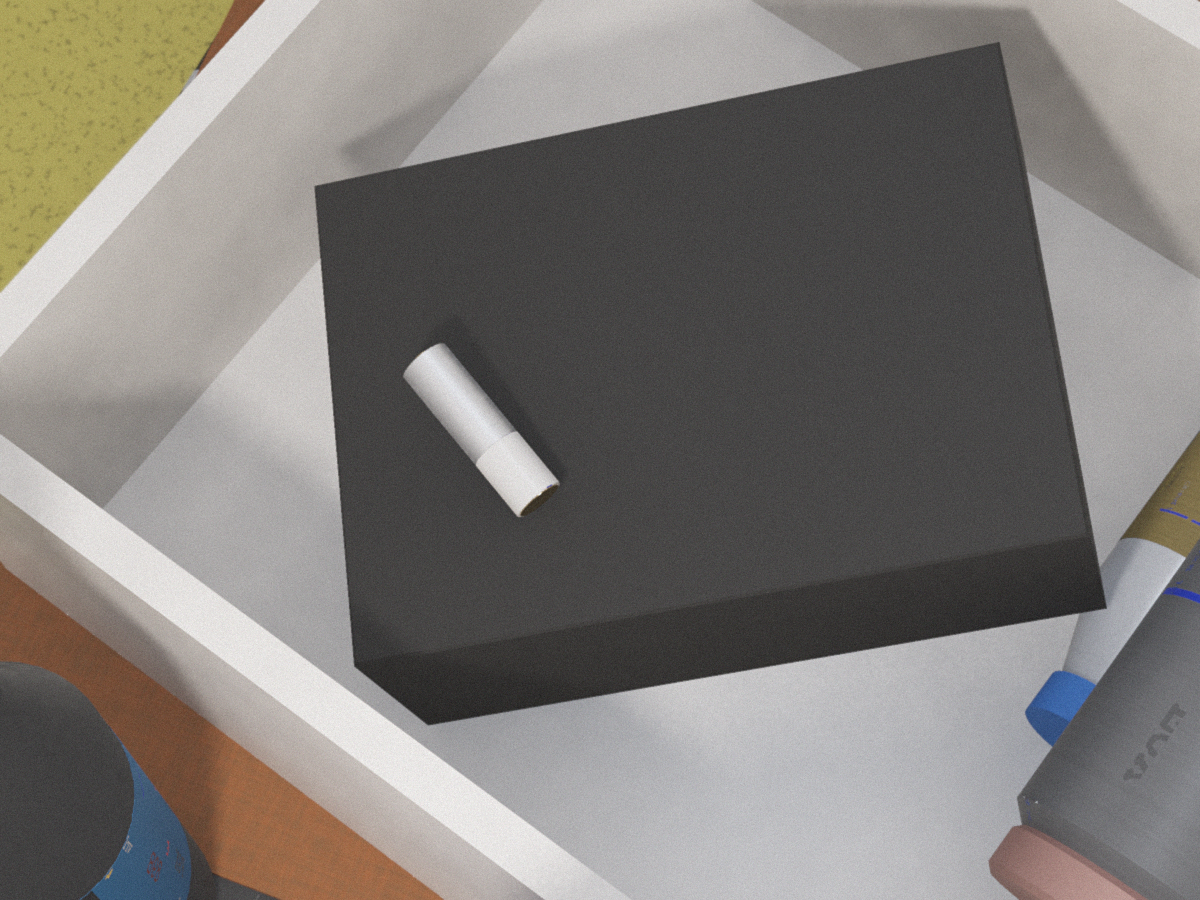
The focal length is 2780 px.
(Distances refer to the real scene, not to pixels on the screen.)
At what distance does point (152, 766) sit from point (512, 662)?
0.124 meters

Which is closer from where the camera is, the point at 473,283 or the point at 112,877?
the point at 112,877

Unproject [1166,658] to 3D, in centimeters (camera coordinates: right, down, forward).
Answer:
(14.4, 5.3, 70.5)

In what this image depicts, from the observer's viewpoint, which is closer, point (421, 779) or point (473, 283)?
point (421, 779)

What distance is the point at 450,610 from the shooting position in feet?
2.430

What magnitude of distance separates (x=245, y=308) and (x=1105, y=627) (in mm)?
273

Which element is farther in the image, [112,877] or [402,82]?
[402,82]

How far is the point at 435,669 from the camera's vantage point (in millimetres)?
754

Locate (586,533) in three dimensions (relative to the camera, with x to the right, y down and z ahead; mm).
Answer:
(-4, 22, 739)

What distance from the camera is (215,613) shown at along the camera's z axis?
0.699 meters

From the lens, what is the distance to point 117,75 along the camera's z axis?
1.855 m

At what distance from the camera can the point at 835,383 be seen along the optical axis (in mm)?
736

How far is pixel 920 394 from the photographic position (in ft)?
2.394

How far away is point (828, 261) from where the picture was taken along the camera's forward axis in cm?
74.8

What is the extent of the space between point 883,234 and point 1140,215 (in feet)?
0.421

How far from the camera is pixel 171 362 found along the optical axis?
0.819m

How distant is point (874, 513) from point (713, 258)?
0.284 ft
